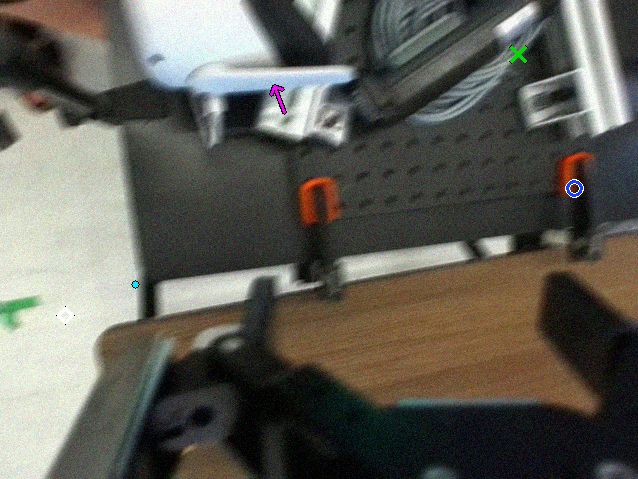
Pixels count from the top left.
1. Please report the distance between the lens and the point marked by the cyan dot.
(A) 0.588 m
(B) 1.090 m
B
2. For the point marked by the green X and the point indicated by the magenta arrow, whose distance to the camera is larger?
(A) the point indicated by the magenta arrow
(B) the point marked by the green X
B
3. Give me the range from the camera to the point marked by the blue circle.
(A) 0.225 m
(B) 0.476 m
B
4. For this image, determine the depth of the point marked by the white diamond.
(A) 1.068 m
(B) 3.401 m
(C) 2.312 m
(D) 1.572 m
A
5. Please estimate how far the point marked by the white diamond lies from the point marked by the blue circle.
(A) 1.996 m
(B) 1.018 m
B
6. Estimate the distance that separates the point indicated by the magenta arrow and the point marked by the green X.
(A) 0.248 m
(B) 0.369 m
A
